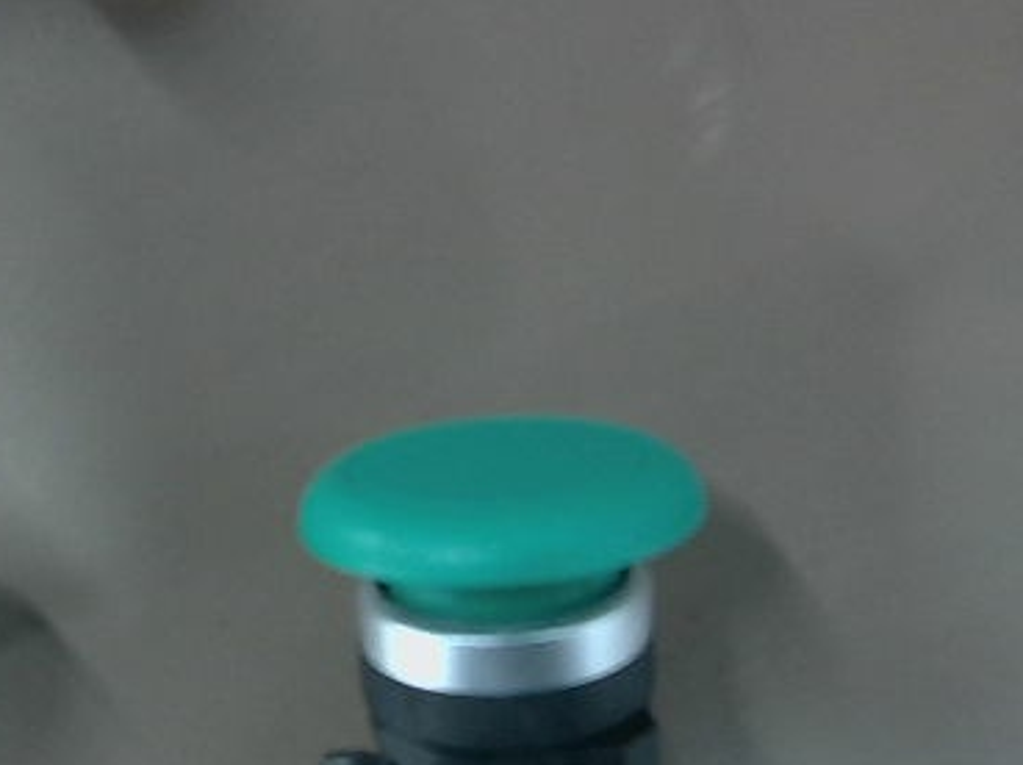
the green button at [492, 522] actual length (inches)	1.5
the green button at [492, 522] observed depth (inches)	4.7
